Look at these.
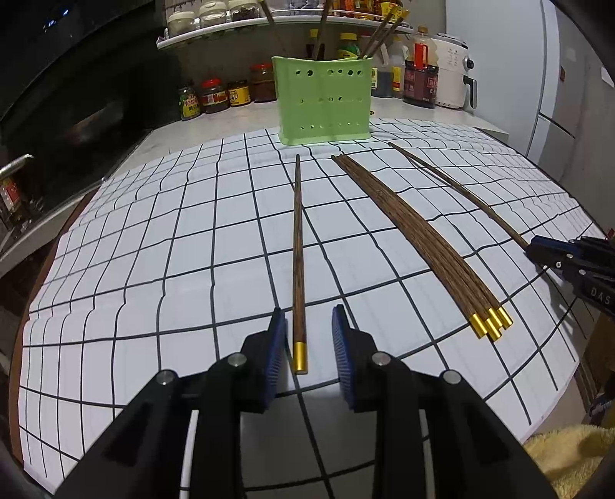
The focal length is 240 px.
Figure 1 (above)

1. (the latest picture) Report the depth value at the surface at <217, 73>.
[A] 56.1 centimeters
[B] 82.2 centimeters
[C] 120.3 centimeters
A
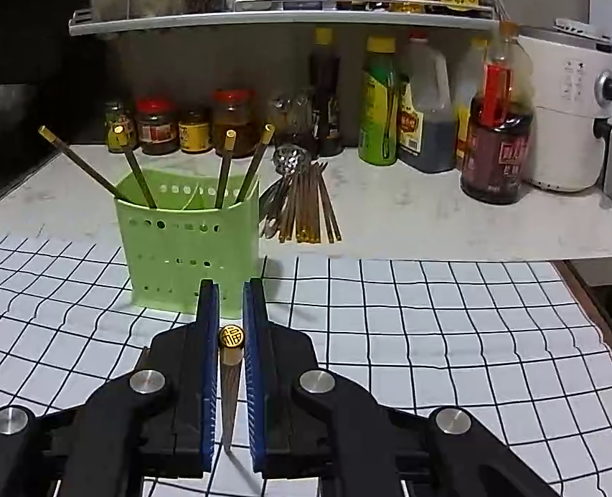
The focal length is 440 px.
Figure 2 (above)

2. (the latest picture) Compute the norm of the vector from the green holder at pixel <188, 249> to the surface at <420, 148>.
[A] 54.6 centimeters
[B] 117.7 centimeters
A
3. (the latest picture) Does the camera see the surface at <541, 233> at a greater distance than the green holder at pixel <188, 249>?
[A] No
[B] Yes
B
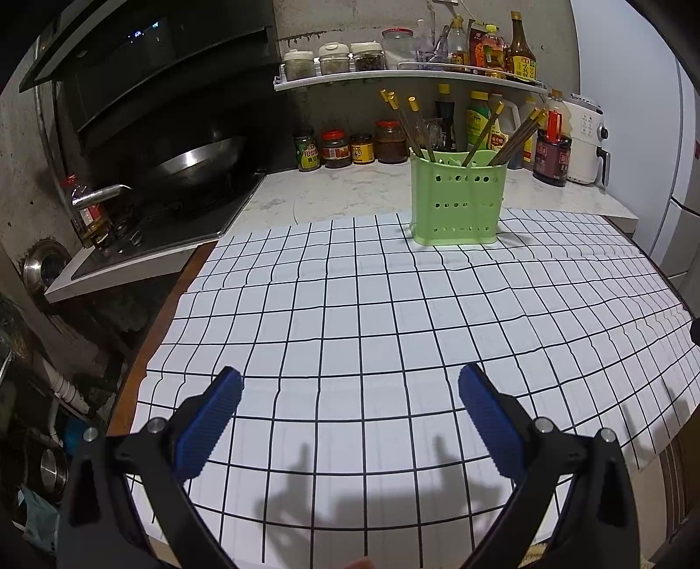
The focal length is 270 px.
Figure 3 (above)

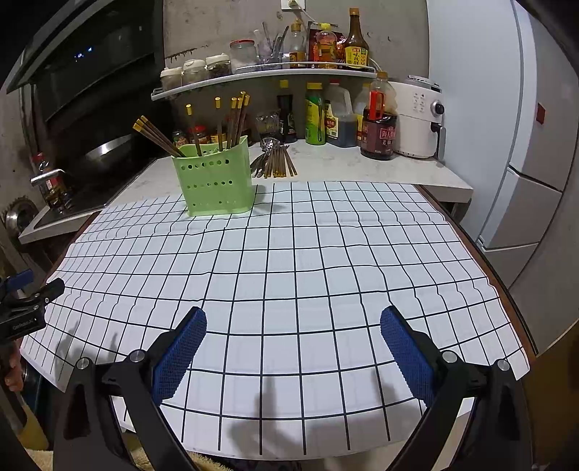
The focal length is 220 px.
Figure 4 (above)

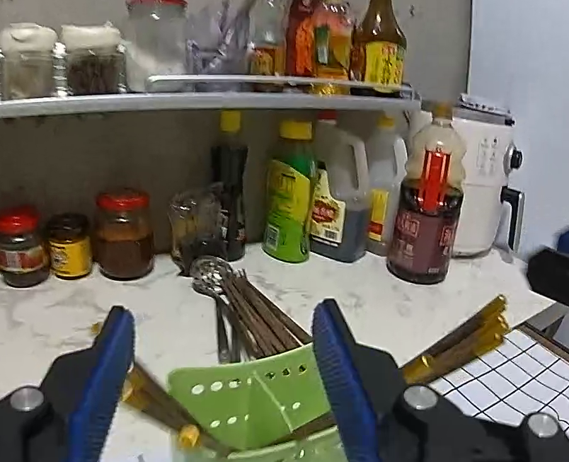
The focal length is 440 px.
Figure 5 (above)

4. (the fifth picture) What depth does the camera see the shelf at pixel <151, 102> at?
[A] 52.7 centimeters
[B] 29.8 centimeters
A
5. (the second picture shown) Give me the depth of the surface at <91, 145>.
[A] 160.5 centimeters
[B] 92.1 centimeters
B
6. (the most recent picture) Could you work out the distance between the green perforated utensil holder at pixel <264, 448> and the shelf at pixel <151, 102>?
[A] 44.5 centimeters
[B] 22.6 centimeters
A
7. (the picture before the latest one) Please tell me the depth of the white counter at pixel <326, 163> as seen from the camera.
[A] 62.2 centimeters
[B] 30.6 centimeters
A
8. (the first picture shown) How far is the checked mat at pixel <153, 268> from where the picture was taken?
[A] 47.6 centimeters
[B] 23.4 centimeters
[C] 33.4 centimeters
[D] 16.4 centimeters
D
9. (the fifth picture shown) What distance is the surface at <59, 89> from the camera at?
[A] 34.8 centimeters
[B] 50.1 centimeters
B
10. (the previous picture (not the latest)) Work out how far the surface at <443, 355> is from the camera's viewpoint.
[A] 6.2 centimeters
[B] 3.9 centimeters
A
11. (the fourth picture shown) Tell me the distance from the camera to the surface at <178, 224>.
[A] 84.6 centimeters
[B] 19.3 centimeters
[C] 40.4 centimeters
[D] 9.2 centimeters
C
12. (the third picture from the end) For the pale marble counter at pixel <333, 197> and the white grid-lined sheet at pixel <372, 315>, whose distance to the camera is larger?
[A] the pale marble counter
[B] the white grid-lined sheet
A
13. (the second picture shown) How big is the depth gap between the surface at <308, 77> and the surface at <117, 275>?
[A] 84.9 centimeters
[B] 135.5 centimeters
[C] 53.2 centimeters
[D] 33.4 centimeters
D
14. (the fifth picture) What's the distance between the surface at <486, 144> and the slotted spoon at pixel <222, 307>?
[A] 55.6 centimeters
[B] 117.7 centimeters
A
